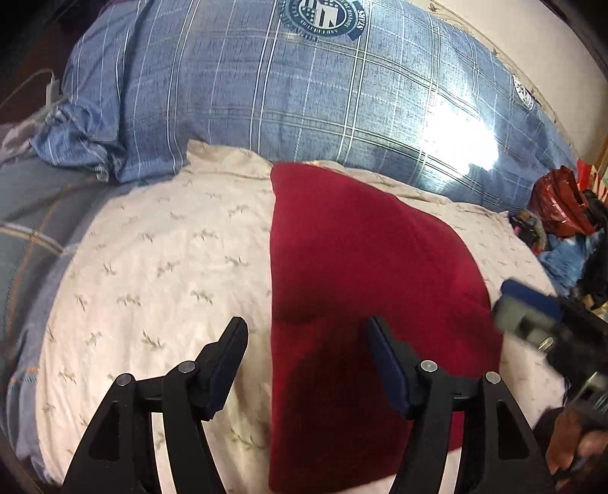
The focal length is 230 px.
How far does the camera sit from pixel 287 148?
34.8 cm

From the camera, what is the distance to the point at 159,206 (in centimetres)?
24.4

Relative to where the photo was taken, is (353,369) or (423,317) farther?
(423,317)

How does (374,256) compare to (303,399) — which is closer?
(303,399)

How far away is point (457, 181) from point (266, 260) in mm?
436

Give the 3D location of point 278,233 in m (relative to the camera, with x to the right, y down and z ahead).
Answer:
(-0.020, -0.018, 0.169)

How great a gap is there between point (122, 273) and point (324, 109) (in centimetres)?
35.6

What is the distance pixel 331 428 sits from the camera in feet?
0.309

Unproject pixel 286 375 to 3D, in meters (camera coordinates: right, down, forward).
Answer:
(-0.010, 0.060, 0.109)

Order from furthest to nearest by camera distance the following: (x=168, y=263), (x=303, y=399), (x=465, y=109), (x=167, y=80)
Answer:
(x=465, y=109), (x=167, y=80), (x=168, y=263), (x=303, y=399)

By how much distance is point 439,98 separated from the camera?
0.316m

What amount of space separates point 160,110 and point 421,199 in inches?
19.06

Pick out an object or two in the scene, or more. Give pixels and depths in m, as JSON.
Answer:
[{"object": "blue plaid duvet", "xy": [304, 95], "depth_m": 0.306}, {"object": "folded dark red garment", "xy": [365, 289], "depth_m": 0.135}]

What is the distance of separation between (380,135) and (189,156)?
0.322 metres

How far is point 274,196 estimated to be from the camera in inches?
11.41

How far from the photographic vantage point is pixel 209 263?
0.202 meters

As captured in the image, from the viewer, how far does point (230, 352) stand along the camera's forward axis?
0.303ft

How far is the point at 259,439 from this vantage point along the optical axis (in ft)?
0.383
